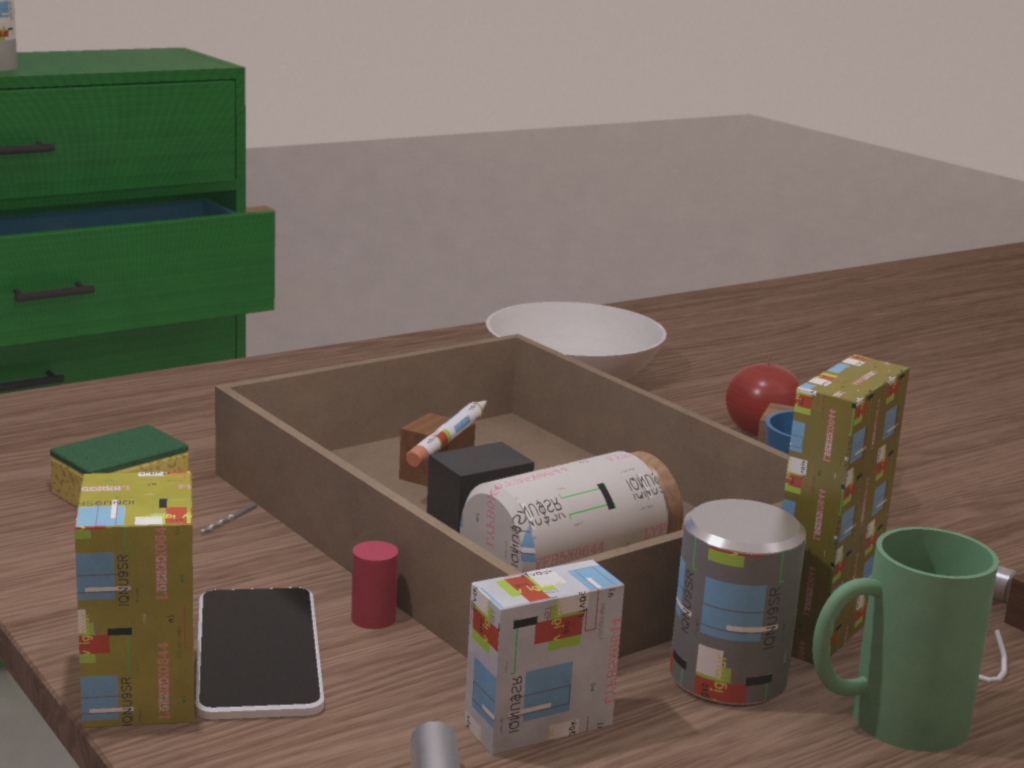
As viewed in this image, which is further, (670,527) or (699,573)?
(670,527)

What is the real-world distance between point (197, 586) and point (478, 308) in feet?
9.944

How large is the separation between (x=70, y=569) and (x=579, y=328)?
65.3 cm

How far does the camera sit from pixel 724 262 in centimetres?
468.2

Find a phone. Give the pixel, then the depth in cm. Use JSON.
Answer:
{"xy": [258, 655], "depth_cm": 97.5}

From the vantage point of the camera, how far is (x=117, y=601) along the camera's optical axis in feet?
2.883

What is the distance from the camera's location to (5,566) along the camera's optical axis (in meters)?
1.088

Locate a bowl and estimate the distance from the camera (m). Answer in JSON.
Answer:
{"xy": [585, 333], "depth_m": 1.589}

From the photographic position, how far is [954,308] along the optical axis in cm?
185.3

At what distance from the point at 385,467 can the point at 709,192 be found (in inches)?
176.11

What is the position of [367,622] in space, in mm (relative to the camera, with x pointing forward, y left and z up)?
(1031, 95, -156)

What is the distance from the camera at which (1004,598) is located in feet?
3.640

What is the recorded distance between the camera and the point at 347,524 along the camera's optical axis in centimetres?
110.1

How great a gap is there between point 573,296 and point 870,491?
3239mm

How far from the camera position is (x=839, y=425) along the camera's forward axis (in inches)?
38.06

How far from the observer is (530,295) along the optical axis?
166.48 inches

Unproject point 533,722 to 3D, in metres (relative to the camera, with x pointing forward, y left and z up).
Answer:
(0.905, -0.012, -0.195)

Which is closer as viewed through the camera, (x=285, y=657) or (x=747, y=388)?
(x=285, y=657)

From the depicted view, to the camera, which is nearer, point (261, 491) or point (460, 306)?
point (261, 491)
